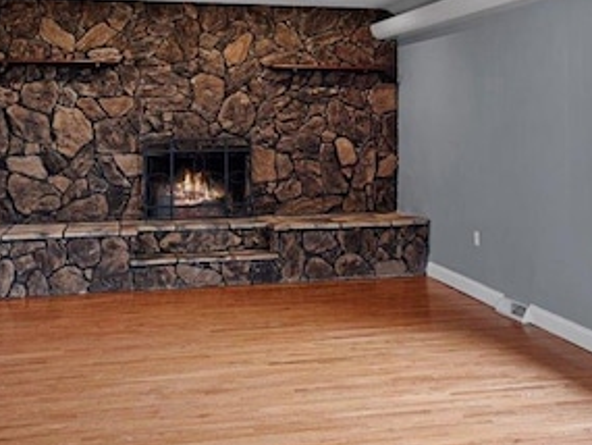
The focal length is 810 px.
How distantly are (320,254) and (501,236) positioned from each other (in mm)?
1644

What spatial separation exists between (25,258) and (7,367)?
189 cm

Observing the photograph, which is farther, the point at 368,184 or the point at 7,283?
the point at 368,184

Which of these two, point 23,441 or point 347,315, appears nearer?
point 23,441

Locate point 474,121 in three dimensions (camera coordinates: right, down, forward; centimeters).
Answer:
(138, -78, 614)

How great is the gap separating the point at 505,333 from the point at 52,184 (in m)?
4.02

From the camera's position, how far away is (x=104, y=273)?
6483 mm

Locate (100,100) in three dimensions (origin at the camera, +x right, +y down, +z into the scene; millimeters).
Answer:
(-1704, -1067, 7026)

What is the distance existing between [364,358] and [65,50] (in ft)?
12.8

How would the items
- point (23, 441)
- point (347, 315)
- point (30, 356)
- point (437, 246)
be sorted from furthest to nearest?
1. point (437, 246)
2. point (347, 315)
3. point (30, 356)
4. point (23, 441)

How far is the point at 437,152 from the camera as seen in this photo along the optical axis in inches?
269

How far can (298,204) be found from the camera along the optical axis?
7.52m

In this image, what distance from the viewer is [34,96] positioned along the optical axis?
22.6ft

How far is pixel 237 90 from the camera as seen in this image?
23.8 ft

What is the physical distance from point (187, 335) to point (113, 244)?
157 centimetres

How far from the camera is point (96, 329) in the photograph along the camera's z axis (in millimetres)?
5385

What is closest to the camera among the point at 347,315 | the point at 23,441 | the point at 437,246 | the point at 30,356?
the point at 23,441

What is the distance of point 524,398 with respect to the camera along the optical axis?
4016 millimetres

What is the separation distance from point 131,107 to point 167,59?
0.52m

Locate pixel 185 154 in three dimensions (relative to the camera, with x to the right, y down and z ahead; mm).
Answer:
(-984, -612, 7233)

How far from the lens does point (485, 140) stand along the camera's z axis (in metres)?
6.02

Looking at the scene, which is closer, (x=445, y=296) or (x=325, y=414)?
(x=325, y=414)

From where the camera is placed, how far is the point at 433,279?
6917 millimetres
